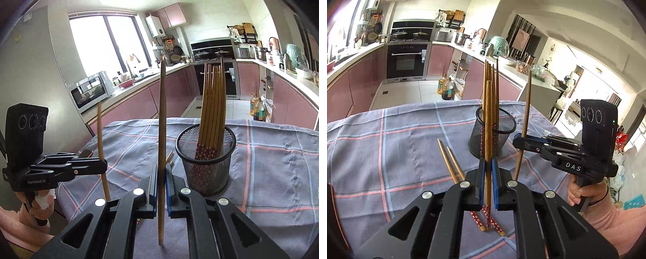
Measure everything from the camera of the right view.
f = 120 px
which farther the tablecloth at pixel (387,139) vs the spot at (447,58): The spot at (447,58).
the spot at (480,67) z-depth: 111.2 cm.
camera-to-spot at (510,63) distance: 103.1 cm.
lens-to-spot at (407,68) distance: 166.7 cm.
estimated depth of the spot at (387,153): 19.1 cm.
